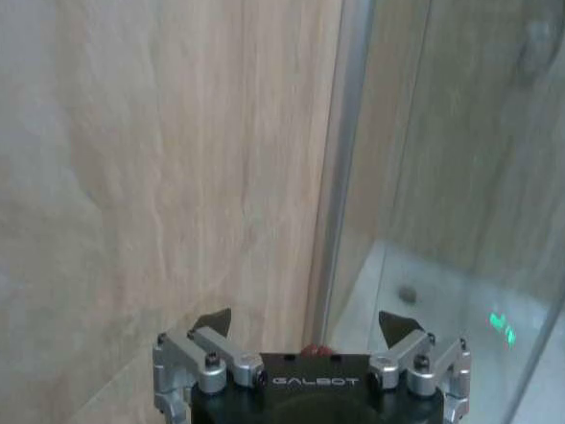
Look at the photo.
Q1. Determine whether the point at [192, 307] is positioned farther from the camera than the point at [417, 48]. Yes or no?
A1. No

Q2. How far off is the point at [564, 21] from whoever took this picture? Roughly is fine.
A2. It's roughly 39 centimeters from the lens.

Q3. closest to cam between the point at [440, 180] and the point at [10, 81]?
A3. The point at [10, 81] is nearer the lens.

